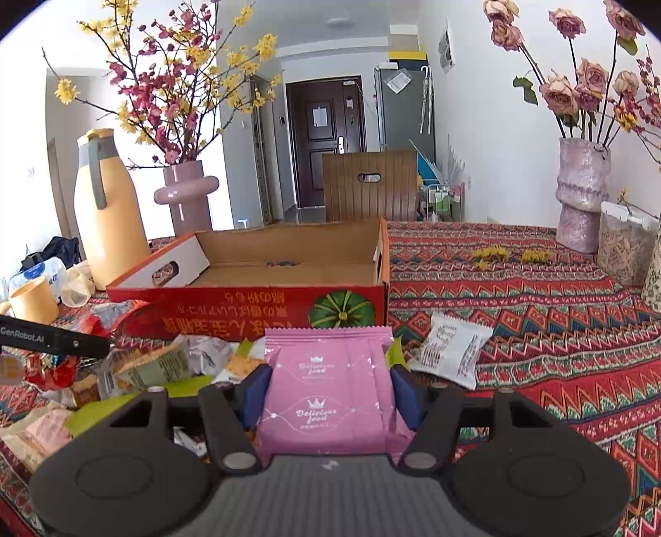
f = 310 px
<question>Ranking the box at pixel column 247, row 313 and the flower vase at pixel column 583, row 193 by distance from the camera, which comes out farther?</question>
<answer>The flower vase</answer>
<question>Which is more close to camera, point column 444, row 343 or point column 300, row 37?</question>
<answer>Point column 444, row 343</answer>
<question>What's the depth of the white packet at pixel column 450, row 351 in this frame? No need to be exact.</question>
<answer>241 millimetres</answer>
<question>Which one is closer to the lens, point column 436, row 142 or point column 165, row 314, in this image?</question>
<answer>Point column 165, row 314</answer>
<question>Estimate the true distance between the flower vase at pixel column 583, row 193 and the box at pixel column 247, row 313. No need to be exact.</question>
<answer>641 millimetres</answer>
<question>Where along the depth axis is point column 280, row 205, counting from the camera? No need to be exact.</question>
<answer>3926 millimetres</answer>
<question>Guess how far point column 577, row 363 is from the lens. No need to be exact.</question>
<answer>222 millimetres</answer>
